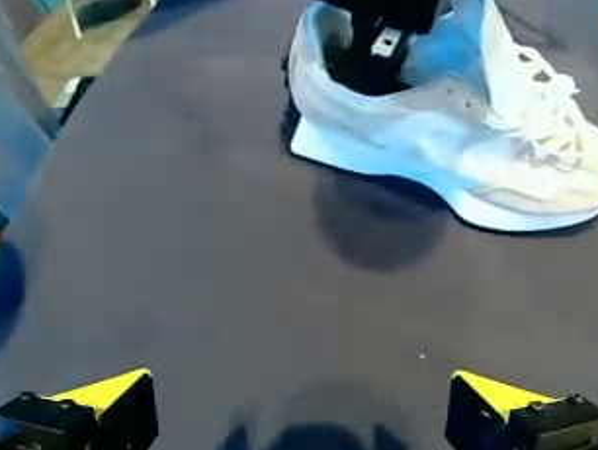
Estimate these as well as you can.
In the depth comparison of the surface at <85, 341> and the surface at <225, 79>, the closer one is the surface at <85, 341>.
The surface at <198, 126> lies at roughly 14.5 inches from the camera.
The surface at <118, 413> and the surface at <393, 184> are 10.8 inches apart.
Between the surface at <393, 184> and the surface at <118, 413>, the greater distance from the camera belongs to the surface at <393, 184>.
The distance from the camera to the surface at <403, 306> is 11.1 inches.
